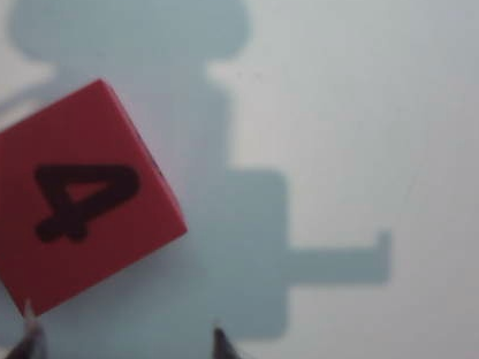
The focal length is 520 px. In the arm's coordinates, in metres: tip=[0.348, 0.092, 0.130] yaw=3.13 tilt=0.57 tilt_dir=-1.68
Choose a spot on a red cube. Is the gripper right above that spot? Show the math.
Red cube: pixel (63, 197)
Where the gripper would land: (136, 272)
Error right in the image ≈ -0.020 m
Error up in the image ≈ 0.021 m
Image right, in the arm's axes = (cos(yaw), sin(yaw)) = (cos(3.13), sin(3.13)) = (-1.000, 0.012)
Image up, in the arm's axes = (-sin(yaw), cos(yaw)) = (-0.012, -1.000)
Move = error right × image right + error up × image up = -0.020 × (-1.000, 0.012) + 0.021 × (-0.012, -1.000) = (0.020, -0.021) m
Target = tip + move = (0.348, 0.092) + (0.020, -0.021) = (0.368, 0.071) m
Length of the move = √(0.020² + (-0.021)²) = 0.029 m
Lined up (within 0.02 m)? 0.029 ≥ 0.02, so no
